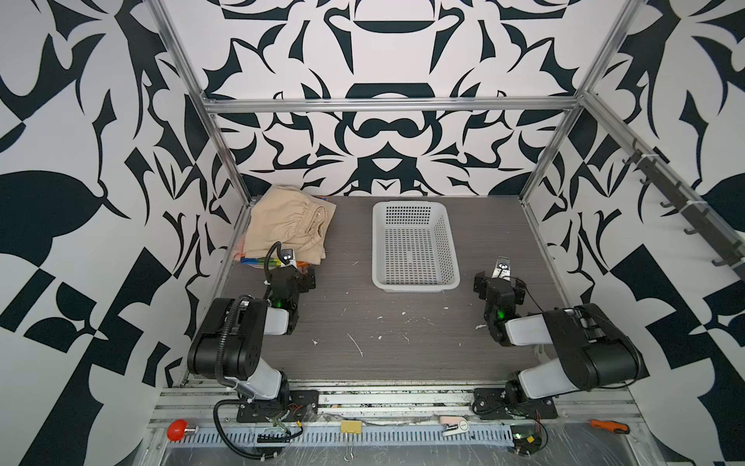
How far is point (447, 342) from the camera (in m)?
0.862
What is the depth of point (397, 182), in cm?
124.2
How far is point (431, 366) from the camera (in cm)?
82.1
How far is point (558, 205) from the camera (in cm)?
107.7
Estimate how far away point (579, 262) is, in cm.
96.2
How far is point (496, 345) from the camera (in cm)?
71.9
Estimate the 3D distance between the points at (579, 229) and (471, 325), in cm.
48.0
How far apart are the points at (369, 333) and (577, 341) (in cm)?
54.9
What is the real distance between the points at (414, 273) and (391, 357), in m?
0.286
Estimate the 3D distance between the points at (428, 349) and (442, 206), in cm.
49.2
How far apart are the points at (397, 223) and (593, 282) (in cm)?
65.3
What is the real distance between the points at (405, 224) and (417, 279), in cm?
23.8
